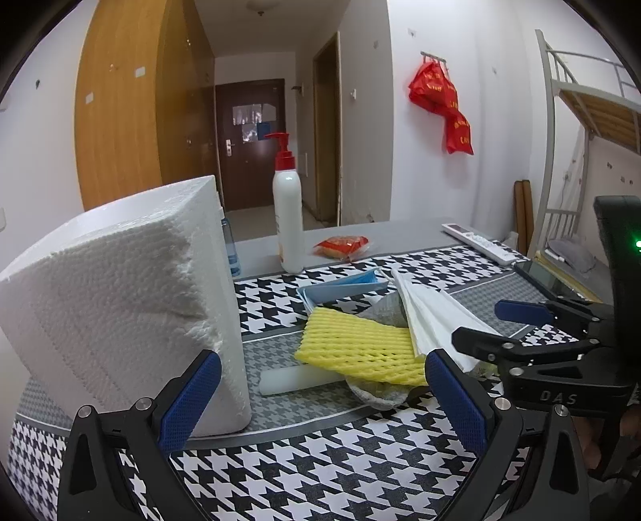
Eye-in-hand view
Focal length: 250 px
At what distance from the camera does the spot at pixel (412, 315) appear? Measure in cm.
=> 20.4
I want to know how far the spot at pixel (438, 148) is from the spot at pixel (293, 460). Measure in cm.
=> 161.8
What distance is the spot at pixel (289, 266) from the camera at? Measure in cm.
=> 34.9
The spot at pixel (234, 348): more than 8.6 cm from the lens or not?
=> Yes
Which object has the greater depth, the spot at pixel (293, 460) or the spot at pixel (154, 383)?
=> spot at pixel (293, 460)
